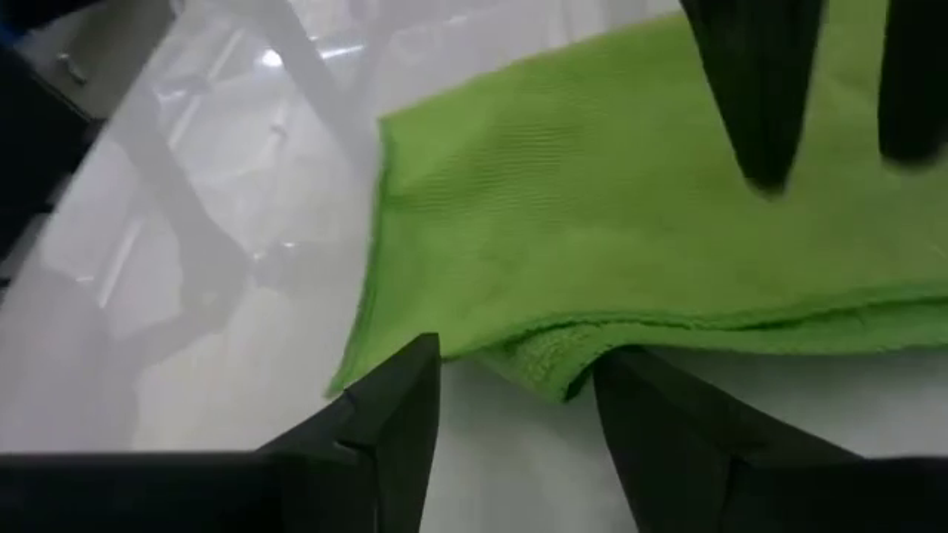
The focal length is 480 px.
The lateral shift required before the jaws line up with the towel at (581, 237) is 2.3 cm right.
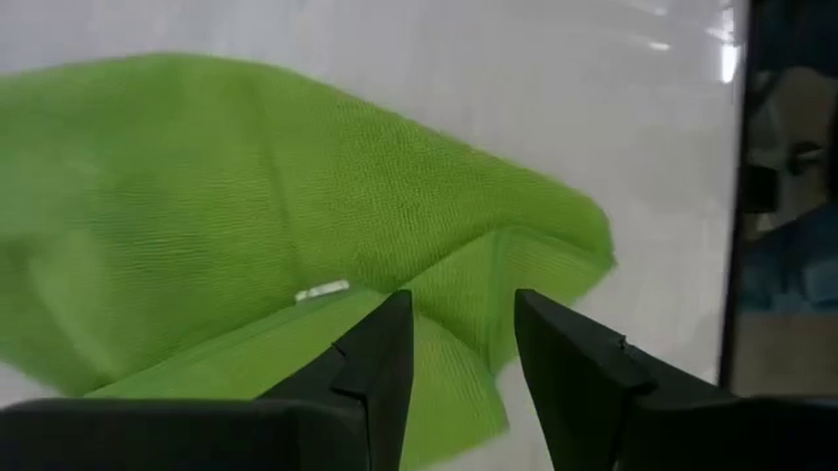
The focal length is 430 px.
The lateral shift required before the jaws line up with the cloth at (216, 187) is 9.0 cm left.
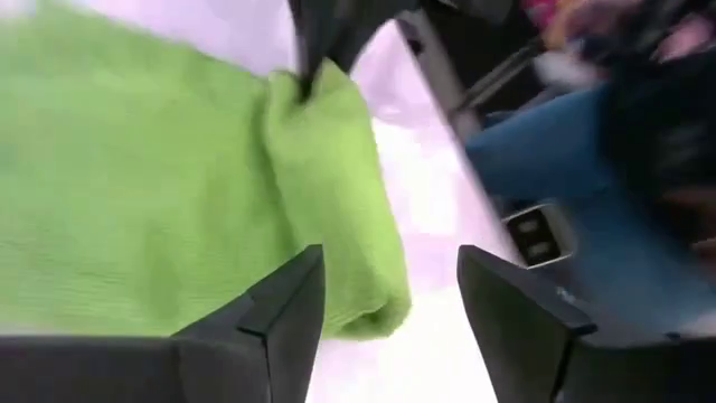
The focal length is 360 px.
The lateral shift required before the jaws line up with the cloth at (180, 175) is 9.3 cm left.
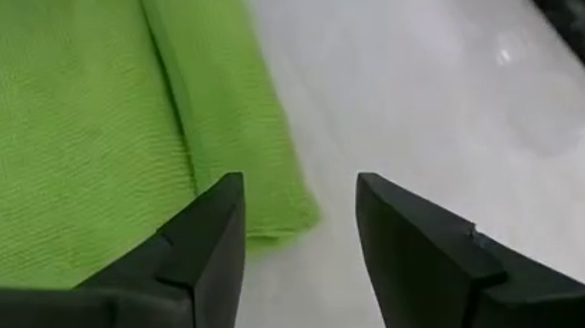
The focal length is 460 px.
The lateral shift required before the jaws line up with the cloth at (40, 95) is 8.5 cm left.
